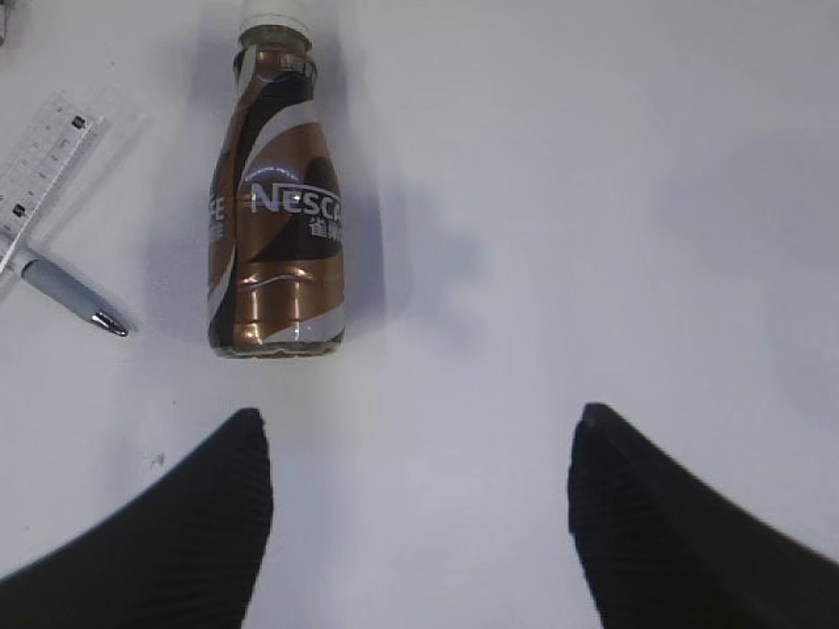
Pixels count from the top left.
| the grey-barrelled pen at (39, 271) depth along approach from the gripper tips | 7.3 in |
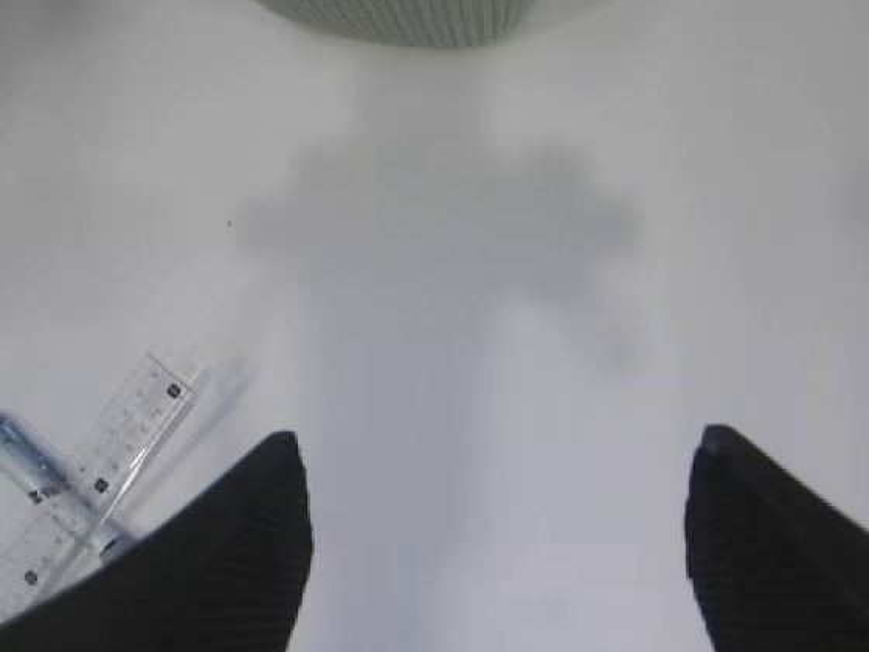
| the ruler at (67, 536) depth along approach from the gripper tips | 5.8 in |
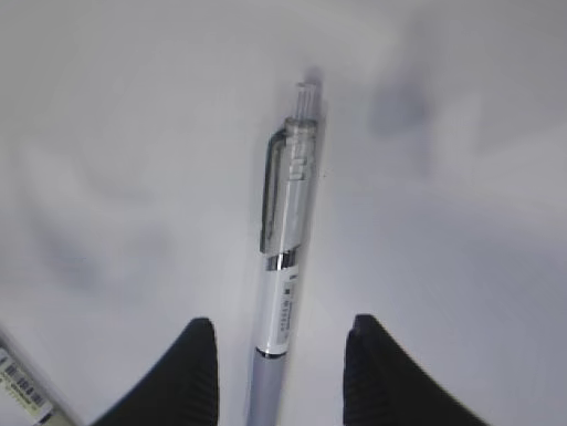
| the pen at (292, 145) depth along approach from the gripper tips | 2.8 in |
